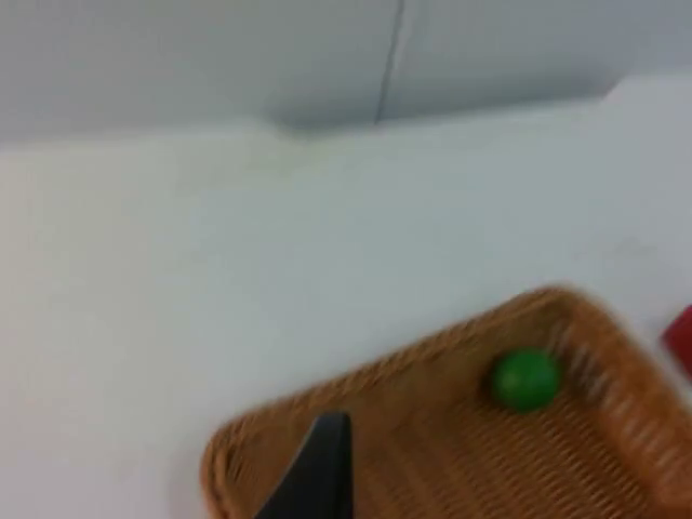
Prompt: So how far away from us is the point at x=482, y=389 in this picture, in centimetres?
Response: I'd estimate 49.4 cm.

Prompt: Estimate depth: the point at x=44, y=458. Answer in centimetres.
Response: Around 44.4 cm.

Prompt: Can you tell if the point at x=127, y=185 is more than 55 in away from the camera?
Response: no

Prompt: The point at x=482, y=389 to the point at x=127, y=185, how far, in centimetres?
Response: Roughly 36.0 cm in a straight line.

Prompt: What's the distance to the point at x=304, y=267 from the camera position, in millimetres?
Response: Looks like 566 mm.

